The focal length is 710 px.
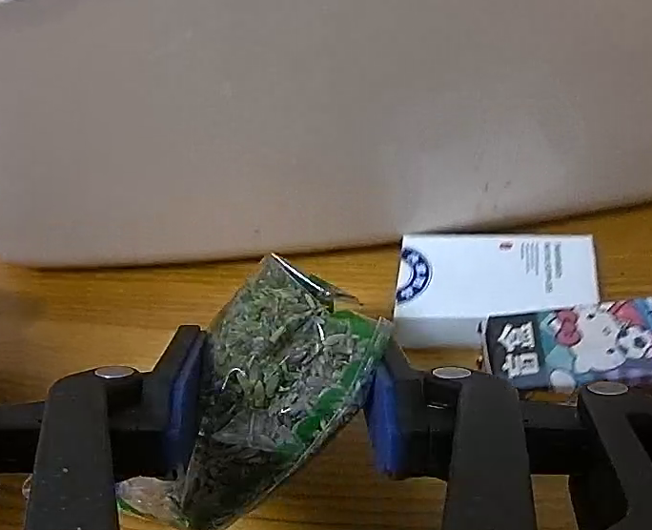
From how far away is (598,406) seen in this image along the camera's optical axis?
89 mm

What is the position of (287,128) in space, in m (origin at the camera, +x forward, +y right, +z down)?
(0.183, -0.010, -0.035)

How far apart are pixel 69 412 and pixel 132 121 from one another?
112 millimetres

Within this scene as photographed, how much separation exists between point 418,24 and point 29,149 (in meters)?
0.11

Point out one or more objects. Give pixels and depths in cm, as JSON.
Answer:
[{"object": "white box", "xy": [492, 287], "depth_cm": 19.7}, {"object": "cat cartoon", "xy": [587, 349], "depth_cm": 17.0}, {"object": "bin", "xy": [292, 82], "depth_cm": 17.0}]

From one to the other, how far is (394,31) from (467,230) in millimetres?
83

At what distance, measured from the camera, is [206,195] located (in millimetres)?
207

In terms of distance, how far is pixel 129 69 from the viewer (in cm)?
16.5

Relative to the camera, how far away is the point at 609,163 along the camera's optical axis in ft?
0.65

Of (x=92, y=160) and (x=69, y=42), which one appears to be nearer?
(x=69, y=42)

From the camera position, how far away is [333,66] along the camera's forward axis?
166mm

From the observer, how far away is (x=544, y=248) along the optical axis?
202 millimetres

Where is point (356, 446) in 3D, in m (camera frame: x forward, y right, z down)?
(0.190, 0.008, 0.050)

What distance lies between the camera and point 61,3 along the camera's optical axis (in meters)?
0.15

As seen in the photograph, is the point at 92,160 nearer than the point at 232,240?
Yes

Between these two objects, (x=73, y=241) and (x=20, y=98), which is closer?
(x=20, y=98)

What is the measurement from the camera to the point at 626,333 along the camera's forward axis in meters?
0.17

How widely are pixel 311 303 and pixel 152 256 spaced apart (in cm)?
11.7
